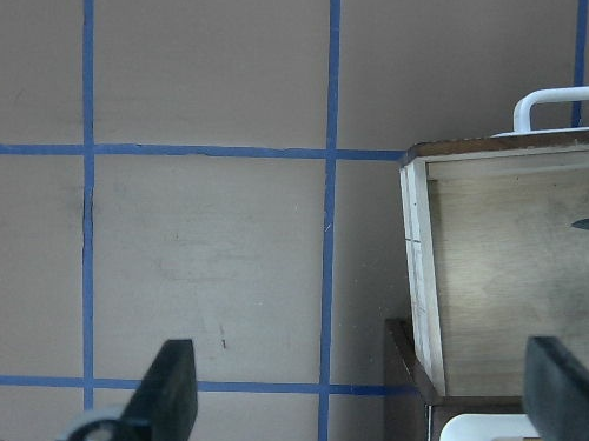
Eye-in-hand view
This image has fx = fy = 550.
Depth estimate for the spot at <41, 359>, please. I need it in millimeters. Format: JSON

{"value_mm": 568}

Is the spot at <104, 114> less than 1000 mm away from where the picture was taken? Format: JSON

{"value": true}

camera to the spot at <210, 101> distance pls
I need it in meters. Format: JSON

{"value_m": 0.541}

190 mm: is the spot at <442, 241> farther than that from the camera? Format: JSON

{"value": true}

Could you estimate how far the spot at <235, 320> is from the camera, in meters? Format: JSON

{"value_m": 0.556}

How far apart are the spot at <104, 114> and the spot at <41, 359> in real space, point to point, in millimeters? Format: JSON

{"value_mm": 254}

